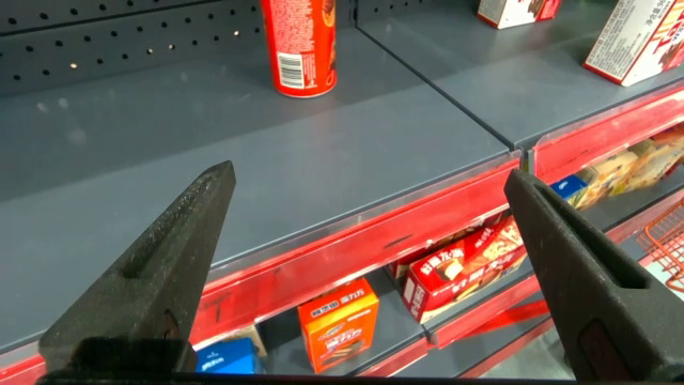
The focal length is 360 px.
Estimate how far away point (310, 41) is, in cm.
30.8
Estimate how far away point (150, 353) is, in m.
0.073
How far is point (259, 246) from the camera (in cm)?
23.4
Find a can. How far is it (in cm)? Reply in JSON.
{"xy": [300, 19], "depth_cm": 29.3}
